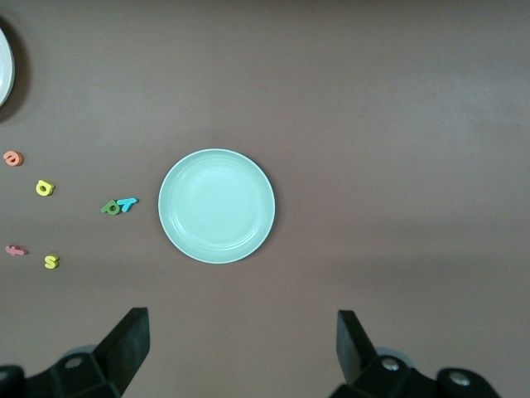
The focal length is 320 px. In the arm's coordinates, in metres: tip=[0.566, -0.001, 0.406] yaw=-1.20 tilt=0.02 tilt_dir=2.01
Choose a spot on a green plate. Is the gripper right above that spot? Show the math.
Green plate: pixel (216, 206)
Spot straight below the gripper: (264, 208)
Gap right in the picture ≈ -0.084 m
Gap up in the picture ≈ 0.002 m
Picture right, in the arm's axes = (cos(yaw), sin(yaw)) = (cos(-1.20), sin(-1.20)) = (0.362, -0.932)
Picture up, in the arm's axes = (-sin(yaw), cos(yaw)) = (0.932, 0.362)
Move = gap right * picture right + gap up * picture up = -0.084 * (0.362, -0.932) + 0.002 * (0.932, 0.362) = (-0.029, 0.079) m
Target = tip + move = (0.566, -0.001) + (-0.029, 0.079) = (0.537, 0.078) m
Length of the move = sqrt((-0.029)^2 + 0.079^2) = 0.084 m
Lined up (within 0.02 m)? 0.084 >= 0.02, so no
